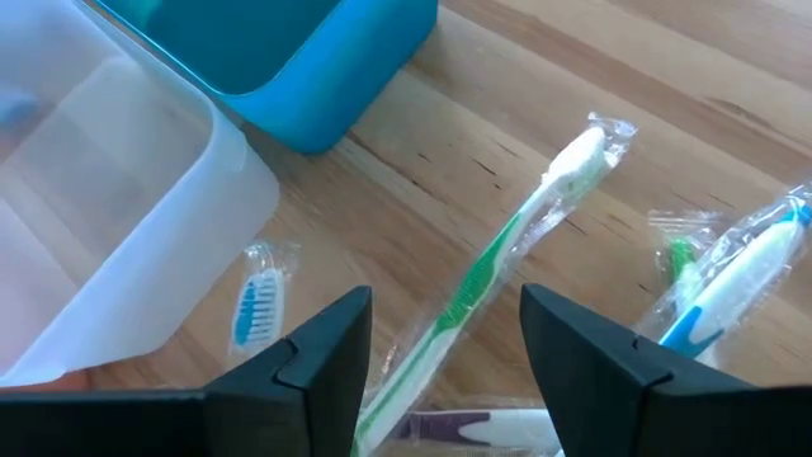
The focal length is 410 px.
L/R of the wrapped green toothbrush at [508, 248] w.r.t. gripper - right
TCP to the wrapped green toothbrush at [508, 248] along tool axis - 0.06 meters
